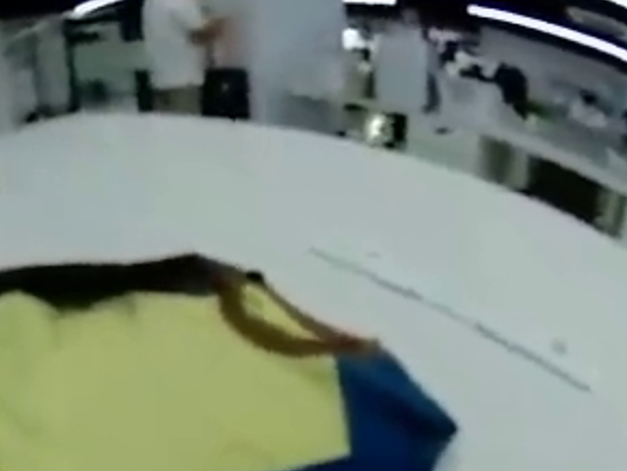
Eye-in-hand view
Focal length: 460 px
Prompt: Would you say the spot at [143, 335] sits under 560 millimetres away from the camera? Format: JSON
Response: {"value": true}

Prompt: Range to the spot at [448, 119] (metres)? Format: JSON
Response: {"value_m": 2.273}

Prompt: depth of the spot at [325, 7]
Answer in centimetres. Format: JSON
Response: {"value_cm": 306.2}

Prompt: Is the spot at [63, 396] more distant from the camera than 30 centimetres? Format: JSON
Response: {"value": false}

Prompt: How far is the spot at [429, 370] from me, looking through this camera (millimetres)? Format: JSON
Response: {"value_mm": 307}

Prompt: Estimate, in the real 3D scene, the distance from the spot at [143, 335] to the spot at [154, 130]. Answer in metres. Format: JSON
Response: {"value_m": 1.005}

